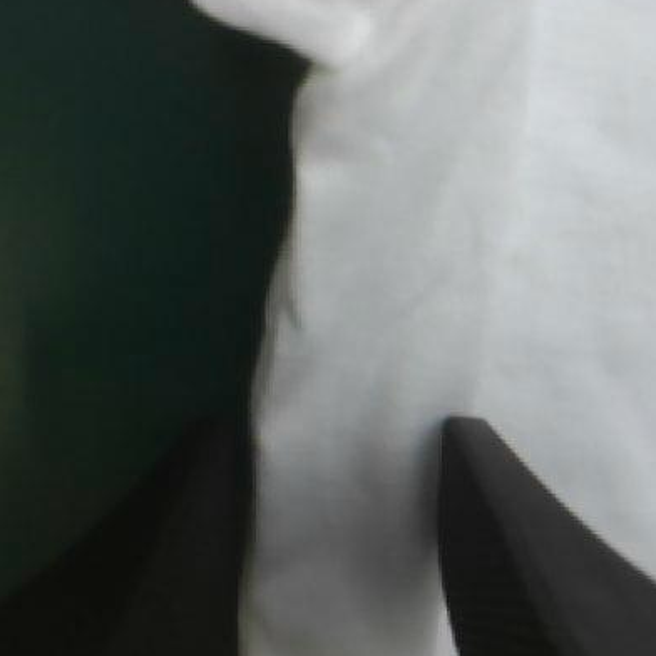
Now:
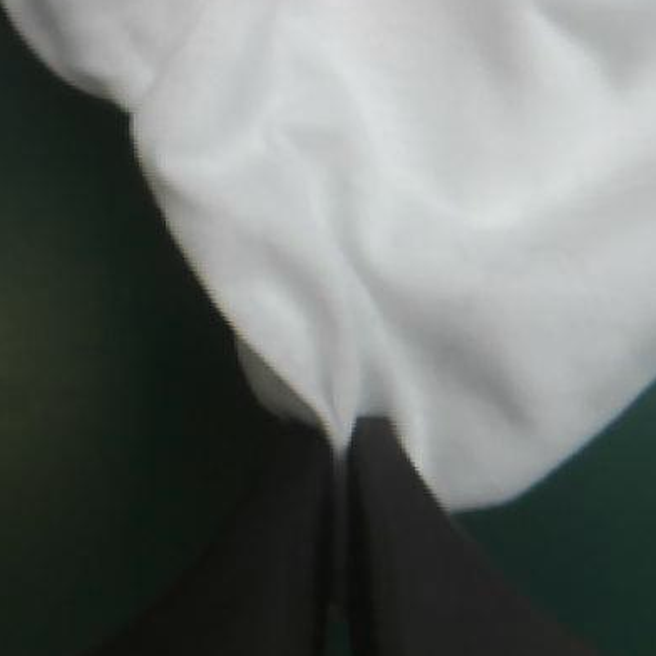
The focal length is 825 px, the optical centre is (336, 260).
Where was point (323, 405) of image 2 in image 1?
moved
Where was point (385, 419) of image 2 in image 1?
moved
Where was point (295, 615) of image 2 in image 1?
on the gripper
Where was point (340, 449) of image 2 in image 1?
on the gripper
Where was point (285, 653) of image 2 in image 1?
on the gripper
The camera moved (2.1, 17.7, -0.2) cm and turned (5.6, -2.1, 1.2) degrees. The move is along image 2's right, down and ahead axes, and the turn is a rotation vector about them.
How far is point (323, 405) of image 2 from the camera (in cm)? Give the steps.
Same point in image 1: it moved, so can't triangulate
Depth ≈ 11.0 cm
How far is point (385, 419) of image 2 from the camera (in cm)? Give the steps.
Same point in image 1: it moved, so can't triangulate
Depth ≈ 11.6 cm
